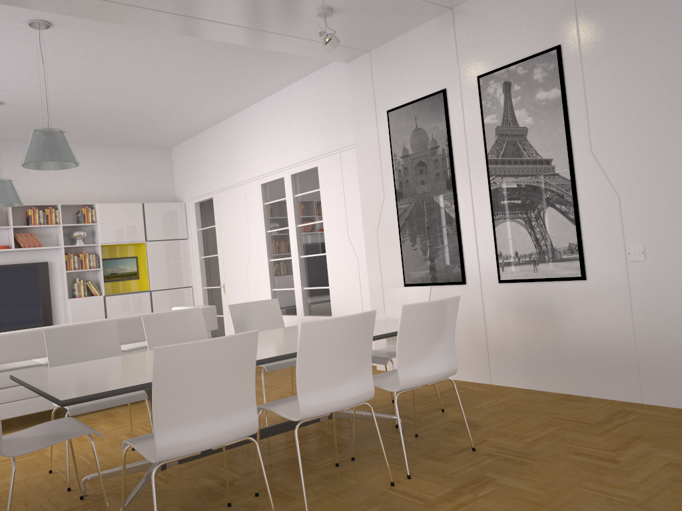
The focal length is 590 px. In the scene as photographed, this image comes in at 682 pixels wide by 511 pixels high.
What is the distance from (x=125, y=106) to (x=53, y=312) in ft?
11.6

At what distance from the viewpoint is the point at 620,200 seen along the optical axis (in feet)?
13.7

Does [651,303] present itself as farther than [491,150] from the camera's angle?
No

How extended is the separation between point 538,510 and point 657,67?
2.95m

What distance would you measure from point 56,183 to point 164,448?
814cm

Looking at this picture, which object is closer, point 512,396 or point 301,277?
point 512,396

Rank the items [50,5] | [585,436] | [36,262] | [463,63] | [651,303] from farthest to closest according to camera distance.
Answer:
[36,262]
[463,63]
[50,5]
[651,303]
[585,436]

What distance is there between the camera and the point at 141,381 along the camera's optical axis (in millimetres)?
2760

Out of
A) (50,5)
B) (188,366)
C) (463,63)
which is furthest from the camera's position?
(463,63)

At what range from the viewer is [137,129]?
9.03m

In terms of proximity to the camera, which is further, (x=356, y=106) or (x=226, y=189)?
(x=226, y=189)

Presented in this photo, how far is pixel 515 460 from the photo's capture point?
327 centimetres

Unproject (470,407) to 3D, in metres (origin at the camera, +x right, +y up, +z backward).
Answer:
(0.98, -1.24, -4.45)

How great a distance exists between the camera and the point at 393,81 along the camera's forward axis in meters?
5.86

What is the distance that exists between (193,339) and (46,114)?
4957 mm

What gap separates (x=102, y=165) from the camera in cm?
983

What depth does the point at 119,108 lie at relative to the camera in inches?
309

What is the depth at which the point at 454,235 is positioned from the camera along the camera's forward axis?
5340 mm

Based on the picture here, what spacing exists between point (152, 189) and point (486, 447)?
8.25 metres

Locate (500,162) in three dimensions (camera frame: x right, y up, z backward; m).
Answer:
(1.32, 0.67, -4.90)

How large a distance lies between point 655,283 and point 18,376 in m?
4.04

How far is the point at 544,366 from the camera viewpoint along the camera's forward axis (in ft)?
15.5

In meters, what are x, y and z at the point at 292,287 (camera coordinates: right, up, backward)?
(-0.64, -0.59, -7.86)
